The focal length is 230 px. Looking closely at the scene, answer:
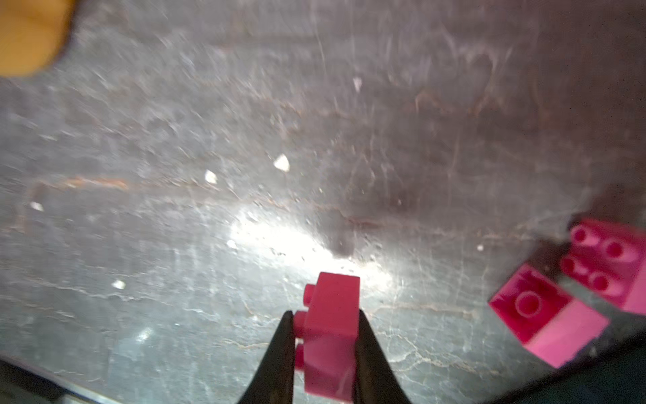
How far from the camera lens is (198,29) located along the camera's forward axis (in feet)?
0.42

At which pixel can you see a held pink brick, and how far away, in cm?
(332,335), 7.7 cm

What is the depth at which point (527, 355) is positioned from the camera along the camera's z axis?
0.469 feet

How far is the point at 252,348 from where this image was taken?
17.0 cm

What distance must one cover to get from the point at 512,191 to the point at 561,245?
0.136ft

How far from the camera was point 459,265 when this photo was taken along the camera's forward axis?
0.448 feet

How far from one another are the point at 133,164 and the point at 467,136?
0.21 metres

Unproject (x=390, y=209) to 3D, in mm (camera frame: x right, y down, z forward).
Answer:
(43, 7, 135)

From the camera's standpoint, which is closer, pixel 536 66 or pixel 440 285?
pixel 536 66

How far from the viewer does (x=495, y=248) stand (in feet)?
0.43

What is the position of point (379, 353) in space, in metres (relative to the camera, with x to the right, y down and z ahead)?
(0.019, 0.045, 0.070)

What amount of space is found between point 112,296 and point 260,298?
12.2 cm

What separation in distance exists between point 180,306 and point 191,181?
0.300ft

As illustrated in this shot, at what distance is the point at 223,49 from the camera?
0.422 feet

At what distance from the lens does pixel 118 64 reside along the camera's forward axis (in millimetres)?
138

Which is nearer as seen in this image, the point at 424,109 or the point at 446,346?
the point at 424,109

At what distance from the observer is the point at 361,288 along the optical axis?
5.83 inches

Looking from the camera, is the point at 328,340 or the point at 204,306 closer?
the point at 328,340
